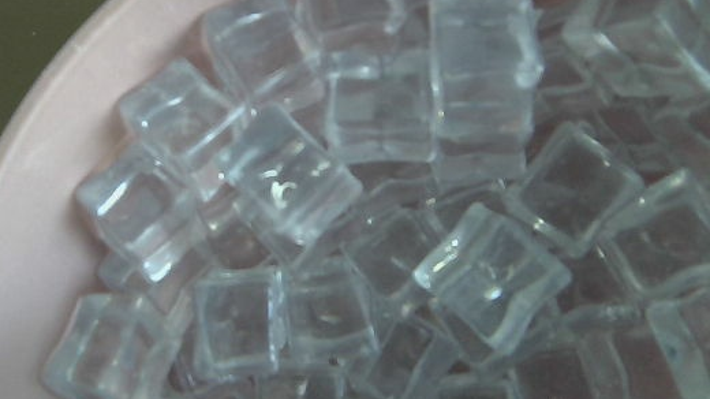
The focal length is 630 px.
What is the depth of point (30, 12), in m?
0.221
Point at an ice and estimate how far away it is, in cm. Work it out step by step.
Pixel: (575, 185)
Edges: (539, 232), (607, 150)
Apparent size = sqrt((607 - 539)^2 + (232 - 150)^2) = 107 px
Actual size ≈ 2.4 cm
Distance from the camera = focal length * actual size / apparent size = 630 * 2.4 / 107 = 14.1 cm
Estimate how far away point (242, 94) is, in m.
0.141
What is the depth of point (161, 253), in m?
0.149
